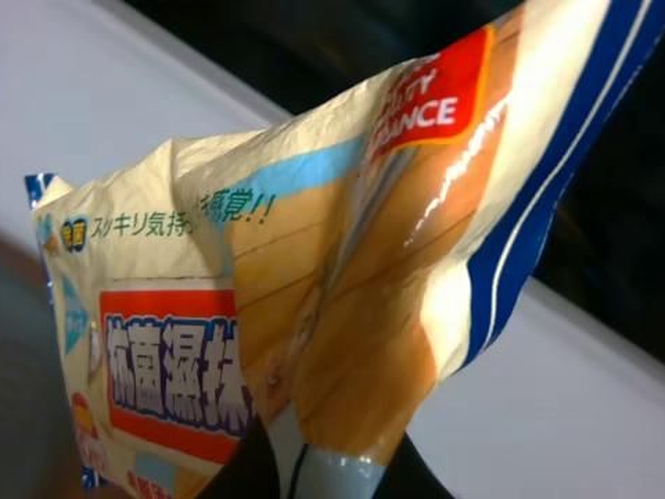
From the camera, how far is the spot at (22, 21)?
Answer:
approx. 447 mm
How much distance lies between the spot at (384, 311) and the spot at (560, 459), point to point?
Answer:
approx. 770 mm
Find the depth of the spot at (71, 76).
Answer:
approx. 476 mm
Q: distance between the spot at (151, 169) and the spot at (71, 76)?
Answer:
approx. 449 mm
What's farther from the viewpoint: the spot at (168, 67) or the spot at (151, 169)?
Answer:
the spot at (168, 67)
